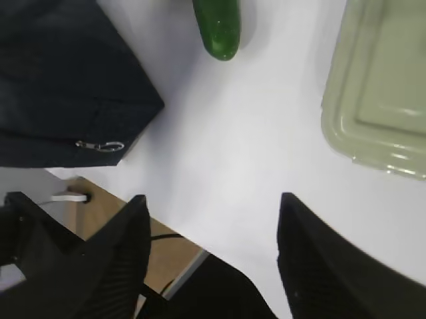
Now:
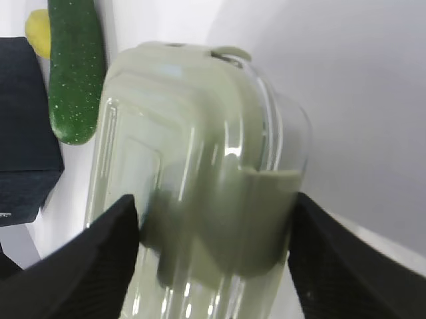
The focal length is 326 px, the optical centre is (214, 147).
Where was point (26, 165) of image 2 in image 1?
[141, 98]
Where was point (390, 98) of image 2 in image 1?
out of view
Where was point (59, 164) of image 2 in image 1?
[160, 101]
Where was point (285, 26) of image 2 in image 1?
out of view
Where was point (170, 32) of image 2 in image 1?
out of view
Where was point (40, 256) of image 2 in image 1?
[123, 199]
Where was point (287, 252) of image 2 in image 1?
on the gripper
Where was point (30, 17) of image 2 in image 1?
out of view
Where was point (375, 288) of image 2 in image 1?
on the gripper
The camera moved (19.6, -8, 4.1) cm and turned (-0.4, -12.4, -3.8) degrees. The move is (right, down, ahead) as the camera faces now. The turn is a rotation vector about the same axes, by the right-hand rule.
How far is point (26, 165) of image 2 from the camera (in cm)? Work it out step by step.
In image 1: (141, 98)
Lens distortion: small
Corrected for the turn = (141, 98) rotated by (0.4, 12.4, 3.8) degrees = (216, 95)
Shift in x = 216 - 26 = 190 px
Pixels from centre = 216 - 214 = 2 px
Depth = (focal length * move right - pixels from centre * move ahead) / shift = (326 * 19.6 - 2 * 4.1) / 190 = (6389.6 - 8.2) / 190 = 6381.4 / 190 = 33.6 cm
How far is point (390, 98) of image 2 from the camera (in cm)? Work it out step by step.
In image 1: out of view, so can't triangulate
Estimated depth: about 11.5 cm
